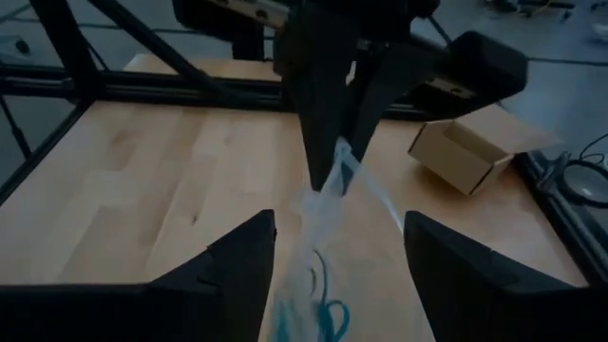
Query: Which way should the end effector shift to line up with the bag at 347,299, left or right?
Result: right
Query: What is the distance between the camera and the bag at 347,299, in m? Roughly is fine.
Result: 0.33
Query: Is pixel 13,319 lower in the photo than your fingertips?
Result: yes
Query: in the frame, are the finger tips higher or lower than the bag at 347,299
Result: higher
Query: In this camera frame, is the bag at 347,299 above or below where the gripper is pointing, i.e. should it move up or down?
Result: down
